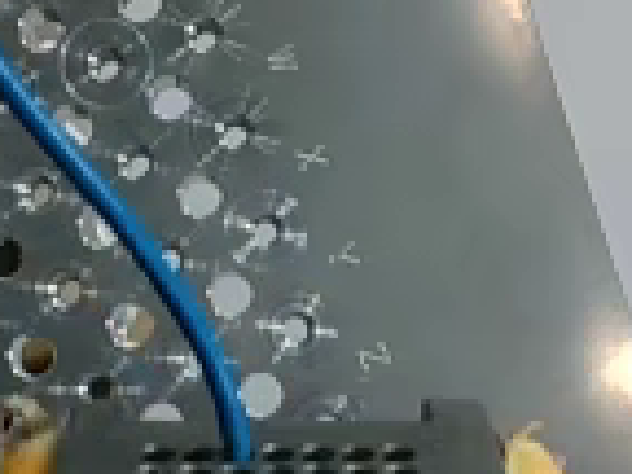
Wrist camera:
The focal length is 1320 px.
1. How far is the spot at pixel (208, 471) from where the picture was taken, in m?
~0.111 metres
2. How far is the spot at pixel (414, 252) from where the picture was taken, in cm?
~25.5 centimetres
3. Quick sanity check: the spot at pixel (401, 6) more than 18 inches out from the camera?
no
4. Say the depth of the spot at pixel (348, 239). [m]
~0.255 metres
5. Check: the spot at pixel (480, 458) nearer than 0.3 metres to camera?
yes
